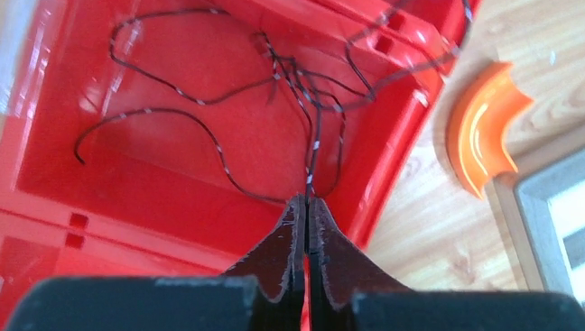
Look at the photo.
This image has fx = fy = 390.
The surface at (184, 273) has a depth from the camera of 17.4 cm.
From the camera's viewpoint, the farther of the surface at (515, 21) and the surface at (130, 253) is the surface at (515, 21).
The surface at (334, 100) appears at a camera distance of 23.7 cm.
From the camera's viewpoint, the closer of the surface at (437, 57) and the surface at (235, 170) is the surface at (437, 57).
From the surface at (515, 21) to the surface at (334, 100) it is 12.7 cm.
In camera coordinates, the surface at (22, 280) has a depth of 17.2 cm.
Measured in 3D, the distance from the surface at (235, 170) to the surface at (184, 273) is 8.1 cm.
